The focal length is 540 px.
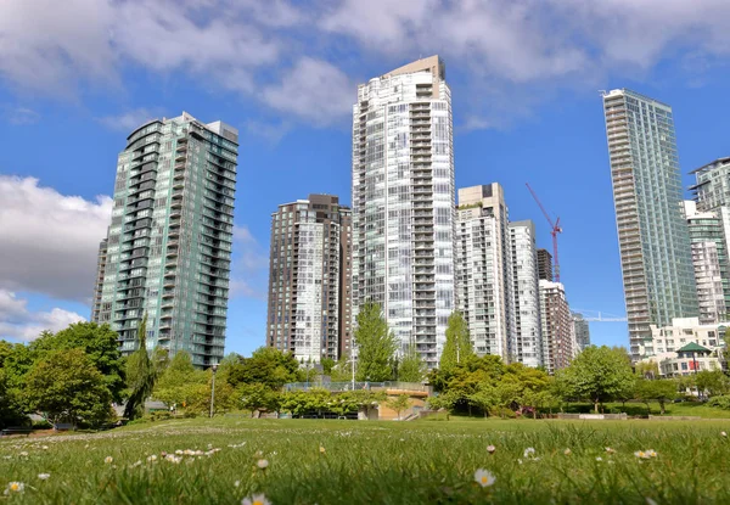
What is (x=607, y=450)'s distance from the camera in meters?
4.98

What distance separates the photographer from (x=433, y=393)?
3137 inches

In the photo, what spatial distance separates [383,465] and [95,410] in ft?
178

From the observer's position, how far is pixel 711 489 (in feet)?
11.0

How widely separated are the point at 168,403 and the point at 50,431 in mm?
29815

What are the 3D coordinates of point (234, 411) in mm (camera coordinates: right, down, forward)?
(-18108, 22067, 74250)

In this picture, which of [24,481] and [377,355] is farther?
[377,355]

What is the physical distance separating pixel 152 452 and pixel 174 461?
119 inches

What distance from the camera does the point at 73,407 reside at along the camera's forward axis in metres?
50.2

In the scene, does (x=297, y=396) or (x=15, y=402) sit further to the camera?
(x=297, y=396)

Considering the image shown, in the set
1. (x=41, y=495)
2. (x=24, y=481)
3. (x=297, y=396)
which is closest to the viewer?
(x=41, y=495)

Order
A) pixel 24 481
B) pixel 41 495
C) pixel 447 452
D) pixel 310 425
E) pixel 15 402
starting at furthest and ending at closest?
pixel 15 402, pixel 310 425, pixel 447 452, pixel 24 481, pixel 41 495

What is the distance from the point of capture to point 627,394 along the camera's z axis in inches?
3113

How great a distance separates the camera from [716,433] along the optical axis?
737 cm

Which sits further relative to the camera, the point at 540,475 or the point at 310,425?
the point at 310,425

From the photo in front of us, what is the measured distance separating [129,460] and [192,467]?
2.09 meters

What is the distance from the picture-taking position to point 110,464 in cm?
571

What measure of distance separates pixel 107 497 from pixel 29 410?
58981mm

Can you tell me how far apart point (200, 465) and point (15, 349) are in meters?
71.3

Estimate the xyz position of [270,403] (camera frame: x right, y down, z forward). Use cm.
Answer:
(-1103, 1765, 6275)

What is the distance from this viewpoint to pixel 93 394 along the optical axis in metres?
51.2

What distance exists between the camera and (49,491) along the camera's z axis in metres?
3.93

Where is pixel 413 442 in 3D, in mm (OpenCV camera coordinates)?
(705, 2784, 7867)
